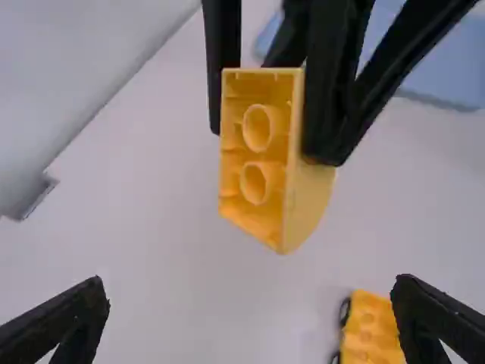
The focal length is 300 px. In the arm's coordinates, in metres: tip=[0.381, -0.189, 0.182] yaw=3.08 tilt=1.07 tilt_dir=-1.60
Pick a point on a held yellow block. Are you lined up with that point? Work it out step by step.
Held yellow block: pixel (258, 156)
Spot straight below the gripper: (266, 357)
Offset right in the image ≈ 0.004 m
Offset up in the image ≈ 0.027 m
Image right, in the arm's axes = (cos(yaw), sin(yaw)) = (cos(3.08), sin(3.08)) = (-0.998, 0.062)
Image up, in the arm's axes = (-sin(yaw), cos(yaw)) = (-0.062, -0.998)
Move = offset right × image right + offset up × image up = 0.004 × (-0.998, 0.062) + 0.027 × (-0.062, -0.998) = (-0.006, -0.027) m
Goal = tip + move = (0.381, -0.189) + (-0.006, -0.027) = (0.375, -0.216) m
Distance to move = √((-0.006)² + (-0.027)²) = 0.028 m
Lined up (within 0.02 m)? 0.028 ≥ 0.02, so no
